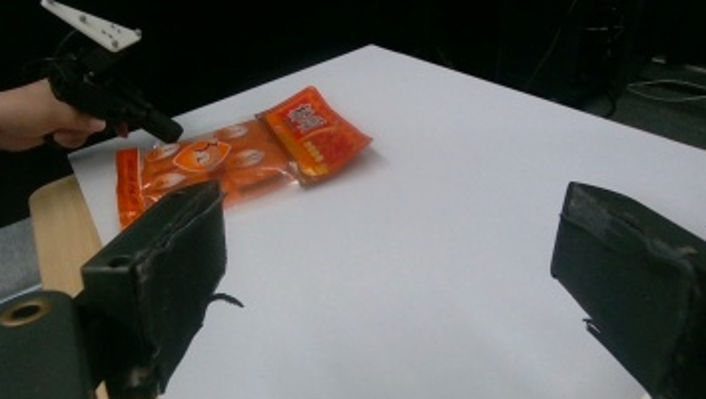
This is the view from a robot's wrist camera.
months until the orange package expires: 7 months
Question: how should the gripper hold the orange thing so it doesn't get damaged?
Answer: gently, without crushing or tearing it

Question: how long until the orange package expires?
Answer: 7 months

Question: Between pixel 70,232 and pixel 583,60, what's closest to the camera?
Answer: pixel 70,232

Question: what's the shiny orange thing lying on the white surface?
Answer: a plastic package

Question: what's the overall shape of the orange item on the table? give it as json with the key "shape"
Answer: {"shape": "rectangular"}

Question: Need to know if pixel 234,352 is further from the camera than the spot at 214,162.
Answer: Nope.

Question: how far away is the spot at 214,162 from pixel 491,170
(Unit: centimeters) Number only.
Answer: 28.2

